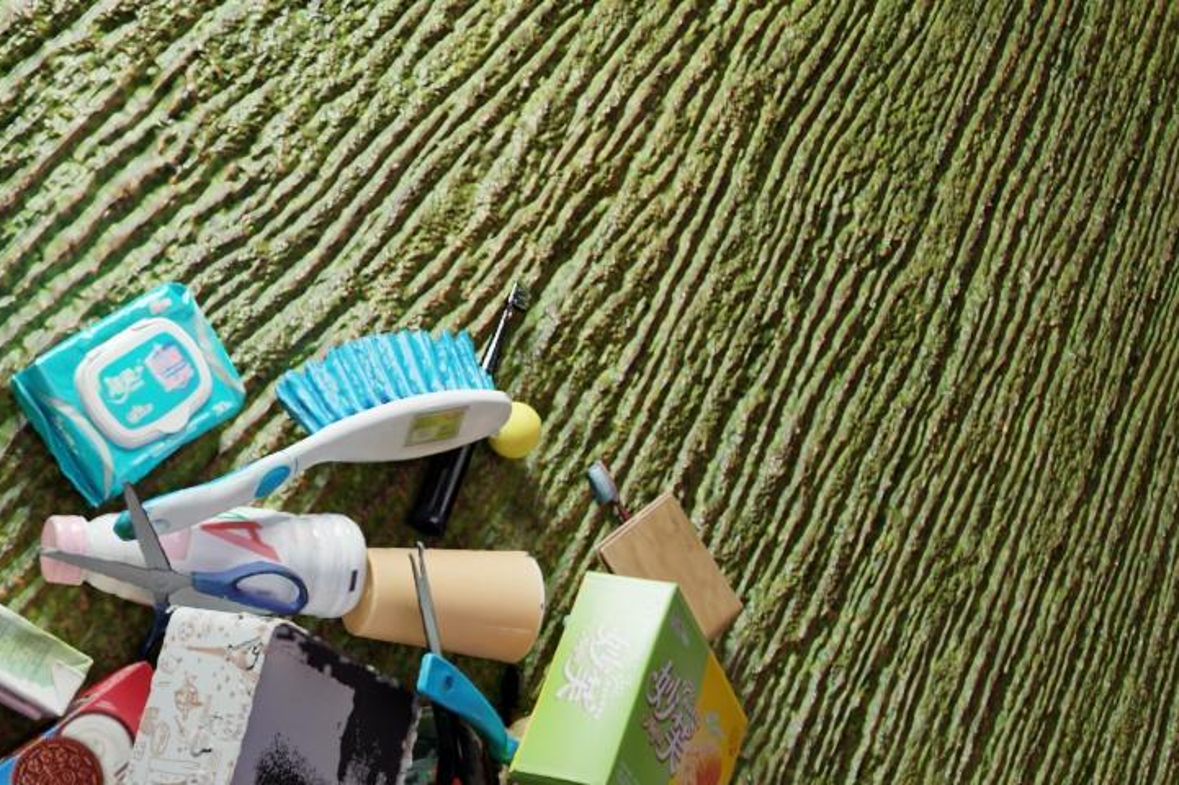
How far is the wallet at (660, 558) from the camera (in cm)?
114.1
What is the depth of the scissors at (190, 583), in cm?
88.9
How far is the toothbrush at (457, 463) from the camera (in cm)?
108.1
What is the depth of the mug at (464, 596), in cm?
101.6
